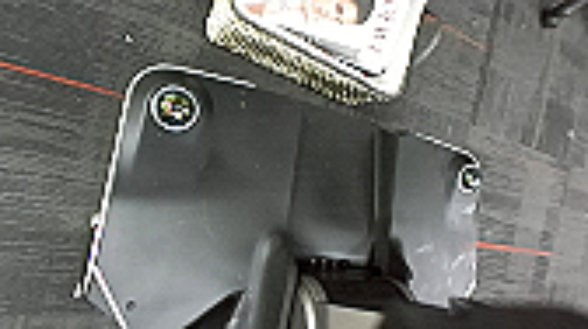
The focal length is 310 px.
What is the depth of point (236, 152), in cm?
41.8
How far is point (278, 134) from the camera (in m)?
0.447
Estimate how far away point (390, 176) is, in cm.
54.3
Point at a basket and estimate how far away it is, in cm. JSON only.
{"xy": [313, 50], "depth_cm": 56.1}
